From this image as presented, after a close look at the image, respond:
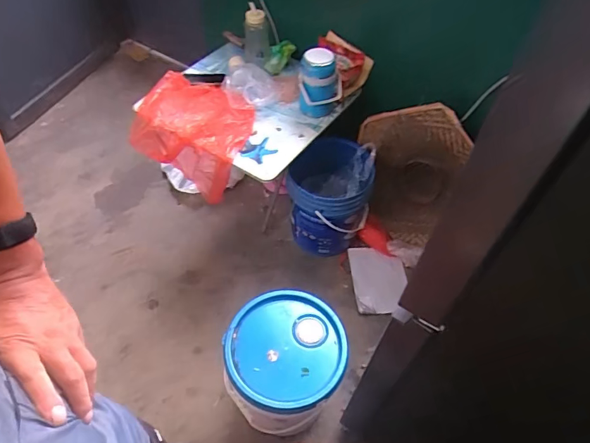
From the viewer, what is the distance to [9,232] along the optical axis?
16.99 inches

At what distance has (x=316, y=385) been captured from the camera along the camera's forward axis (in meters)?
1.019

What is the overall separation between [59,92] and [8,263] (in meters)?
2.476

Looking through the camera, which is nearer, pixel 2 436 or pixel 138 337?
pixel 2 436

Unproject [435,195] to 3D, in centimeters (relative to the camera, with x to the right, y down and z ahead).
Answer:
(57.7, -10.8, 173.1)

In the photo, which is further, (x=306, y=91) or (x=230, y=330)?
(x=306, y=91)

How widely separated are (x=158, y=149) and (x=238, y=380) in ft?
2.892

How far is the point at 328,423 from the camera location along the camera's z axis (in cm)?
131.5

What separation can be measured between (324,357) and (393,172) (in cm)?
96.0

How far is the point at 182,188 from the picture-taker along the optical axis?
1929 millimetres

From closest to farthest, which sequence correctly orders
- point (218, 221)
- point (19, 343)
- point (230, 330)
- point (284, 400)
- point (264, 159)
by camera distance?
1. point (19, 343)
2. point (284, 400)
3. point (230, 330)
4. point (264, 159)
5. point (218, 221)

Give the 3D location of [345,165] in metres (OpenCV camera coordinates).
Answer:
(0.200, -0.223, 1.682)

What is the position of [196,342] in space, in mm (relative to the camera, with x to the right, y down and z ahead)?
(-343, 420, 1474)

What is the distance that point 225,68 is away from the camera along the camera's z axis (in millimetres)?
1699

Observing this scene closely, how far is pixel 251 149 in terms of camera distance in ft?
4.648

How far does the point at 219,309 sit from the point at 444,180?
39.61 inches

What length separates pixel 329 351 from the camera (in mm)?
1080

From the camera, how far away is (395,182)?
1.797 m

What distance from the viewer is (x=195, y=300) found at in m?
1.586

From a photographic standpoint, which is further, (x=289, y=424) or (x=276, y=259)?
(x=276, y=259)

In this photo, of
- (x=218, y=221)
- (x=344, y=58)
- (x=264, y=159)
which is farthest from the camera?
(x=218, y=221)

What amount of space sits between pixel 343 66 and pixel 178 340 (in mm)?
1218

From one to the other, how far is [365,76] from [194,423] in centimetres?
140.4
